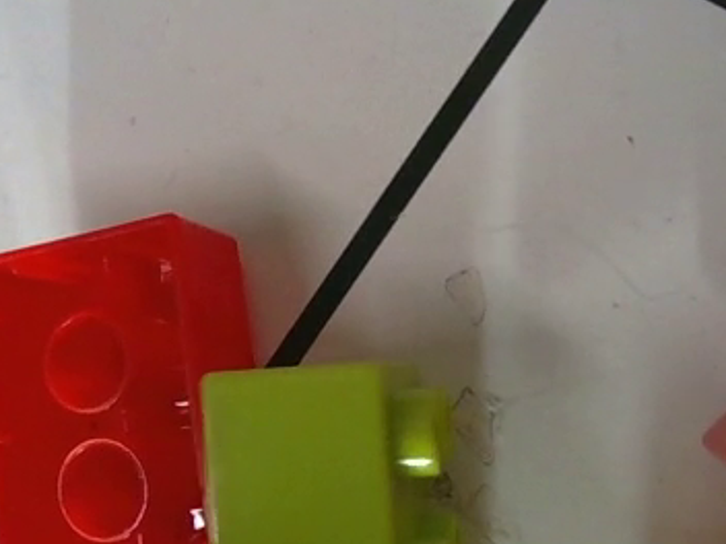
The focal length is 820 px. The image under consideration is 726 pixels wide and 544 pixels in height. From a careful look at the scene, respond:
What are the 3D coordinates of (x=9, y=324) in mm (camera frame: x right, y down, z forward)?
(-46, 7, 104)

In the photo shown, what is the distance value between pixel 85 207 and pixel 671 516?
96 millimetres

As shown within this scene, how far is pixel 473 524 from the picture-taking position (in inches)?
4.23

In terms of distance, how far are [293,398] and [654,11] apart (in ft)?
0.233

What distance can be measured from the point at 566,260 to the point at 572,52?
28mm

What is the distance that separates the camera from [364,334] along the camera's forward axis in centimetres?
11.4

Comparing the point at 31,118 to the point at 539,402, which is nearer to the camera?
the point at 539,402

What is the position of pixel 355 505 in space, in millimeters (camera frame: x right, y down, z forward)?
(-1, 22, 77)

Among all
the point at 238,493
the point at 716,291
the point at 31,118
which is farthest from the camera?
the point at 31,118

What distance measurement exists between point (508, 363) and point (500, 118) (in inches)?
1.31

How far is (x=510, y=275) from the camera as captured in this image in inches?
4.34

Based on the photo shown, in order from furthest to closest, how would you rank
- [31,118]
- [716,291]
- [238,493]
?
1. [31,118]
2. [716,291]
3. [238,493]

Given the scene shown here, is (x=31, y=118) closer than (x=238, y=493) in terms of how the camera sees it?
No

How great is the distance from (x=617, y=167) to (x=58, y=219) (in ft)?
0.277

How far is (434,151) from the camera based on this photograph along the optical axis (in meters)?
0.115

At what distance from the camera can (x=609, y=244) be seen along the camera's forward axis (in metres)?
0.107

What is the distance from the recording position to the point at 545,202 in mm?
110

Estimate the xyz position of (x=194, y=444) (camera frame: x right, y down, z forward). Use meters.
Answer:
(-0.020, 0.021, 0.096)

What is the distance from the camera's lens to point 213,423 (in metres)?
0.081

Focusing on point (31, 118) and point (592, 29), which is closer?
point (592, 29)

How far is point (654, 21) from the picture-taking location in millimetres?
109

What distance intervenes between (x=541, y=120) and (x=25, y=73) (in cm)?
8.3

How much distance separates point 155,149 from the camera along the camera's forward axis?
126mm
